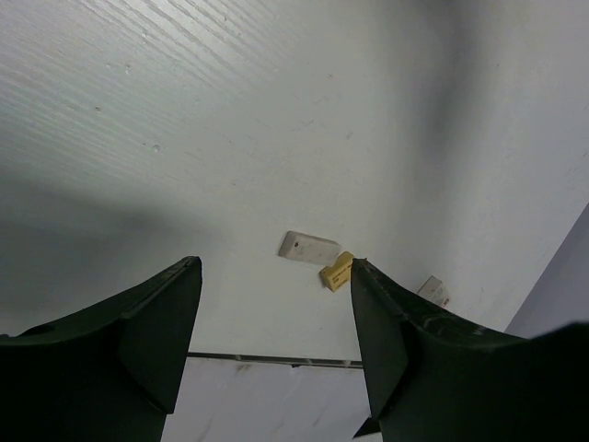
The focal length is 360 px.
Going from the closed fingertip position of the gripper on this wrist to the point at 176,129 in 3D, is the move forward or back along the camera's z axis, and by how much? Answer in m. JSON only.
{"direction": "forward", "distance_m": 0.052}

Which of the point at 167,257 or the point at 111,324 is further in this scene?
the point at 167,257

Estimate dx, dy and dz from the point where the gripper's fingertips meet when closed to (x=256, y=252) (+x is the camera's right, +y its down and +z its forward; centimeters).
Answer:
(-1.8, 0.4, 12.2)

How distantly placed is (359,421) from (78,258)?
0.451 metres

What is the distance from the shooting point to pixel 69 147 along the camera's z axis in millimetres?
176

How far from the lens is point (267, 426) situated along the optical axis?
0.377m

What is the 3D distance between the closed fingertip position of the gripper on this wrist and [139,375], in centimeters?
7.1

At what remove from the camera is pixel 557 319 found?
2.292 ft

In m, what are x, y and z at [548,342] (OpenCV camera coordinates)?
(0.029, 0.013, 0.040)

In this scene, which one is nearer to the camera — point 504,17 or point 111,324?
point 111,324

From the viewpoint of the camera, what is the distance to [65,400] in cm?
6.2

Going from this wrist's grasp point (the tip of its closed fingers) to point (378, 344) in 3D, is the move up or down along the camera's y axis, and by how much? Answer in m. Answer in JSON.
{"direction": "down", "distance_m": 0.017}

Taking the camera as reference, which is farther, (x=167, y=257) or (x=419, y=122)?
(x=419, y=122)

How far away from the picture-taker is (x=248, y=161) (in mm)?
236

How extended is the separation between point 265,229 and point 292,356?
0.154m

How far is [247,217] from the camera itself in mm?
253

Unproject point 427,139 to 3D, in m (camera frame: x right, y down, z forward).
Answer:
(0.128, -0.078, 0.328)

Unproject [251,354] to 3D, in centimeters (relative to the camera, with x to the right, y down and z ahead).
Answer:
(-3.2, 11.5, 31.8)

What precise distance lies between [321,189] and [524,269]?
53.3cm

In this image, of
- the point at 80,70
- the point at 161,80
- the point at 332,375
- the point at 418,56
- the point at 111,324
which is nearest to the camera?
the point at 111,324

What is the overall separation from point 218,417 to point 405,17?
362mm

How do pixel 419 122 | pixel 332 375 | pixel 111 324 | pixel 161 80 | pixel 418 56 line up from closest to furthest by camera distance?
pixel 111 324 → pixel 161 80 → pixel 418 56 → pixel 419 122 → pixel 332 375

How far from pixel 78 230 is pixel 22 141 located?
0.052 meters

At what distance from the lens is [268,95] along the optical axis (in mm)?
224

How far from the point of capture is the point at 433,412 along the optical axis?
6.8 centimetres

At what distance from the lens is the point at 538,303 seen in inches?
28.37

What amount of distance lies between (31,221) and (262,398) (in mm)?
263
